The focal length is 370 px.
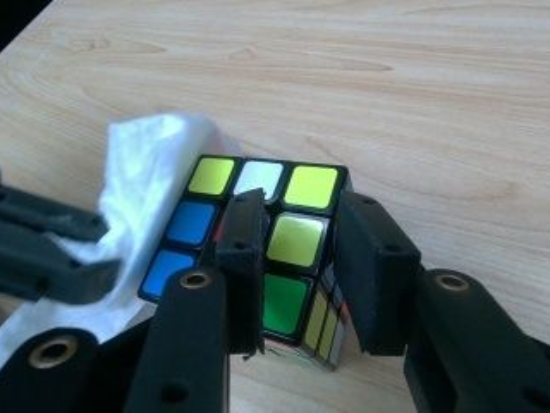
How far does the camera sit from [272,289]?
0.298ft

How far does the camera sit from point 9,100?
13.07 inches

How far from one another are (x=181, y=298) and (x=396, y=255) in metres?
0.040

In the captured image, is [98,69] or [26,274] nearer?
[26,274]

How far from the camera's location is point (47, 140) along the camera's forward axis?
0.278m

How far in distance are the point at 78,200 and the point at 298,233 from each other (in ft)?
0.623

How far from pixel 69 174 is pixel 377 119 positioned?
20.1 centimetres

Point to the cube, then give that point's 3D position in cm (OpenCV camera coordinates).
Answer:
[296,240], at (0.5, 0.8, 9.4)

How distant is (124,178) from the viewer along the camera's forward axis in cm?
11.1

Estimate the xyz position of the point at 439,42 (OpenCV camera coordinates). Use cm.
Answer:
(9.0, -9.1, 20.8)

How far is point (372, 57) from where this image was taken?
0.217 metres

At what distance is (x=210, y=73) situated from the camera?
25.7 centimetres

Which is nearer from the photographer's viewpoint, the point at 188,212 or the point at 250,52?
the point at 188,212

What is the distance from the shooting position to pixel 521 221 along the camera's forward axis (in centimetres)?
14.7

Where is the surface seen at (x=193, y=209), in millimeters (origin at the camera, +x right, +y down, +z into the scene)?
(-24, 1, 109)

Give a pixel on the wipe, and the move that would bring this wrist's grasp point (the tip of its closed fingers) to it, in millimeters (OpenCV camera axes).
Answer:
[141,172], offset (-43, -16, -8)

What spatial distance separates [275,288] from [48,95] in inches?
12.48

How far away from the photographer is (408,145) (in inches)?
7.08

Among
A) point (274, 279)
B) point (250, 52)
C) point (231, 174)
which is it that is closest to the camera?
point (274, 279)
